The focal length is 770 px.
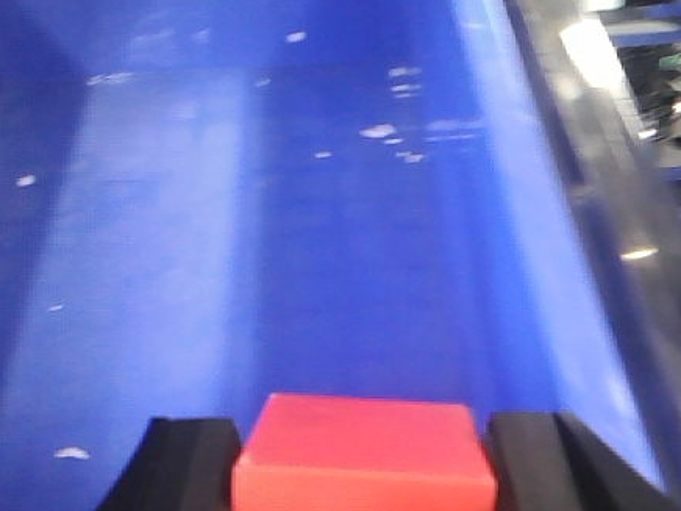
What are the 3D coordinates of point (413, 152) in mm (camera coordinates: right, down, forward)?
(50, -71, 529)

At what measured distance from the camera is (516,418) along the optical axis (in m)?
0.110

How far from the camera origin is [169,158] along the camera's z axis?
0.538 meters

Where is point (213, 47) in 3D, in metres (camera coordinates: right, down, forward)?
(-0.096, -0.157, 0.589)

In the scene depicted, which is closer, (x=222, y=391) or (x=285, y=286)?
(x=222, y=391)

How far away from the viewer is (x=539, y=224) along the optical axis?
0.252 m

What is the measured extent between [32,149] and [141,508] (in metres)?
0.509

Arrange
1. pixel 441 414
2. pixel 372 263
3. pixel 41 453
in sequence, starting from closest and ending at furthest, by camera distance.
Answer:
pixel 441 414, pixel 41 453, pixel 372 263

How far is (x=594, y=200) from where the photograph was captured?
1.592ft

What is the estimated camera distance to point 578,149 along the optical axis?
51.8cm

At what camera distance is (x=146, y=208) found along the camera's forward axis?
50.7 cm

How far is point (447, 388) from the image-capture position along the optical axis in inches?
15.86

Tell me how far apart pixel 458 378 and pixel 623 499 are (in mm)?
324

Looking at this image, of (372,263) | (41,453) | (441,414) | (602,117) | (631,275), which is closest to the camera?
(441,414)

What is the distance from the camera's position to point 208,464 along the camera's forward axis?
0.323ft

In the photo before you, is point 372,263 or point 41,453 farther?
point 372,263

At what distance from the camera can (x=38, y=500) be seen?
0.379 meters

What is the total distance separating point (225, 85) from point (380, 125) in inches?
5.00

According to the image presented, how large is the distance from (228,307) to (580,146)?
259mm

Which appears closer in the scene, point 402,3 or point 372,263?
point 372,263

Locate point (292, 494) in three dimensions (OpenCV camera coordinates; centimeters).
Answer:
(-0.6, 3.0, 9.8)

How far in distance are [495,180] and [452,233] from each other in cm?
16.9

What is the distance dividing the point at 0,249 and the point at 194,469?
0.436 m
